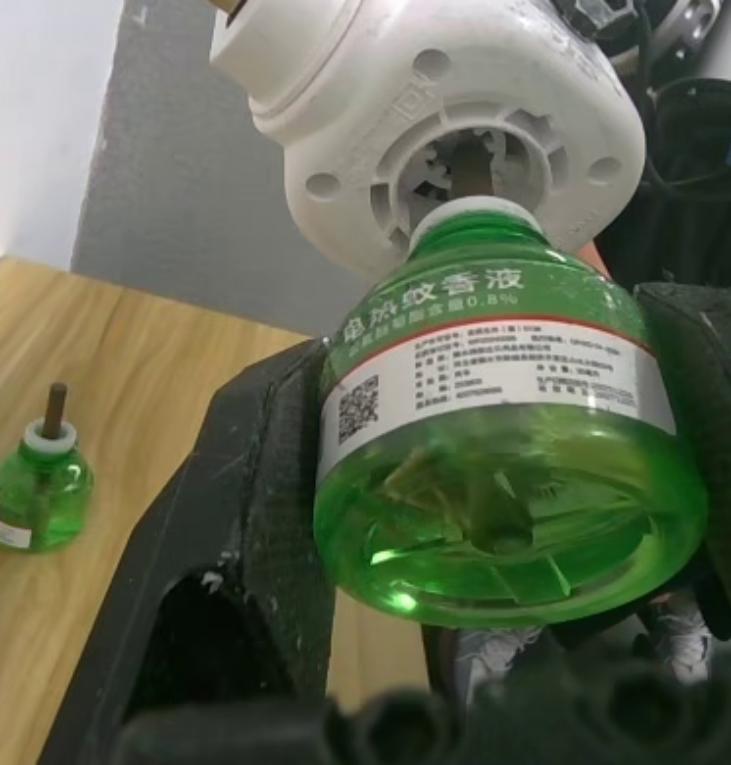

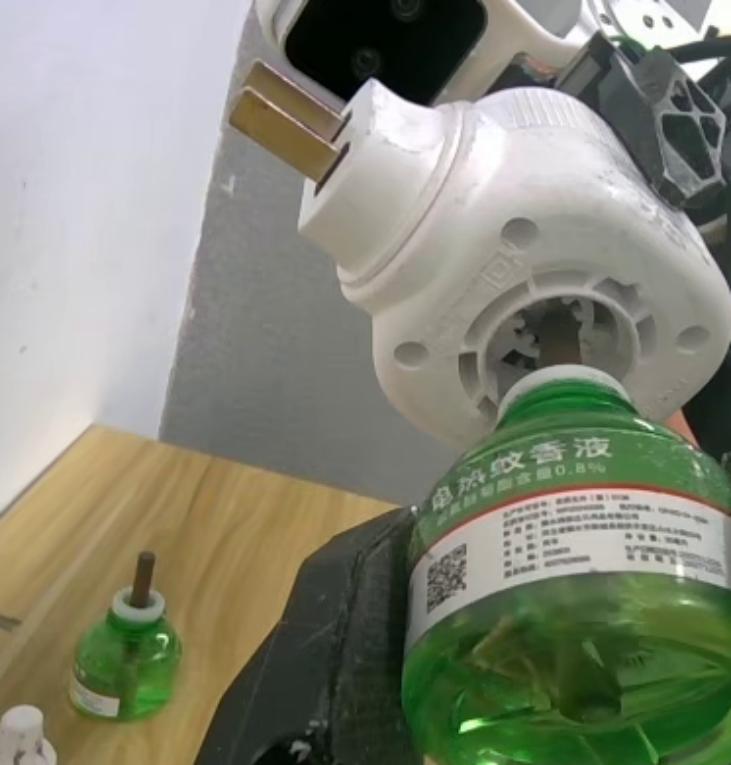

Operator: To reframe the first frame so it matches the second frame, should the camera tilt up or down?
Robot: Up.
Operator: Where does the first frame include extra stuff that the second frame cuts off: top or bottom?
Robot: Bottom.
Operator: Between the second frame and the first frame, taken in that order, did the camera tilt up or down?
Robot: Down.
